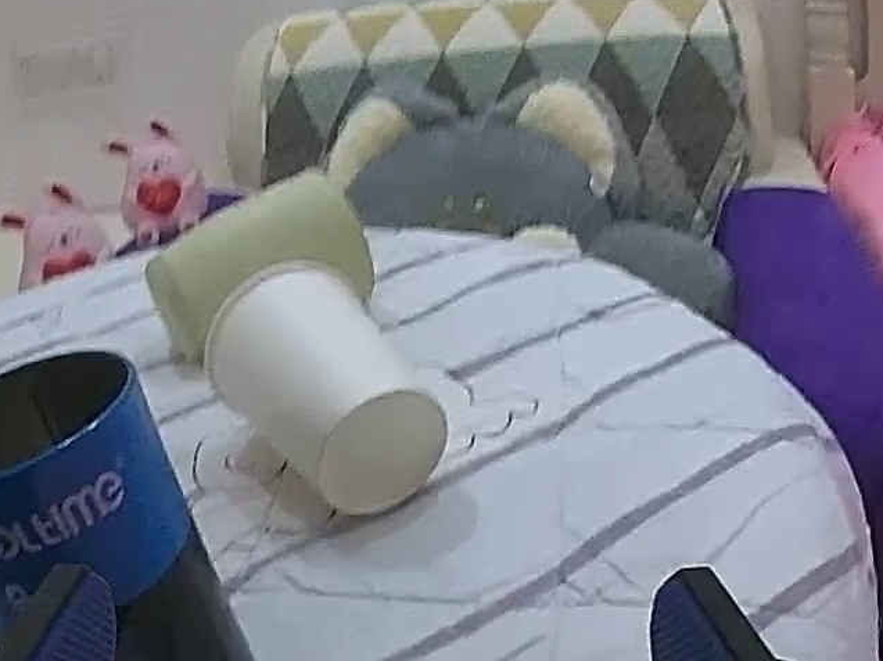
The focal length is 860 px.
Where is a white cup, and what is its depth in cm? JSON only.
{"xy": [305, 362], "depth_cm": 30.8}
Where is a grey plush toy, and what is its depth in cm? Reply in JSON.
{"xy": [535, 168], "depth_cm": 97.2}
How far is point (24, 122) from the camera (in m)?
1.564
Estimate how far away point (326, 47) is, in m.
1.179
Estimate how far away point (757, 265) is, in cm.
79.7
